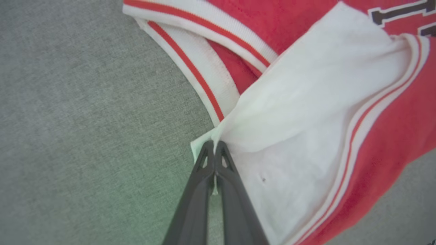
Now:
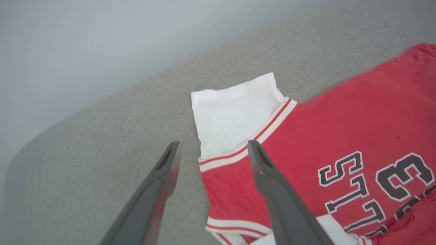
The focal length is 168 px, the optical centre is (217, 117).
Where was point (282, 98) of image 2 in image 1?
out of view
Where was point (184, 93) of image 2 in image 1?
out of view
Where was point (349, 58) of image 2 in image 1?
out of view
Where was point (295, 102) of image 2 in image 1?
out of view
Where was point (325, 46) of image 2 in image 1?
out of view
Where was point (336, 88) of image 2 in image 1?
out of view
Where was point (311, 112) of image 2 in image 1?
out of view
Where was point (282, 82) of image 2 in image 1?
out of view
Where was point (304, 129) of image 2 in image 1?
out of view
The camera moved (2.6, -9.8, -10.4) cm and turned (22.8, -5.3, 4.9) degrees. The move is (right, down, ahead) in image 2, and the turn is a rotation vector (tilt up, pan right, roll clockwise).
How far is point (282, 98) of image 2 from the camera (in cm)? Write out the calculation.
In image 1: out of view, so can't triangulate
Depth by eye ≈ 28.0 cm
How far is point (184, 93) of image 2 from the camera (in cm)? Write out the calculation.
In image 1: out of view, so can't triangulate
Depth by eye ≈ 30.9 cm
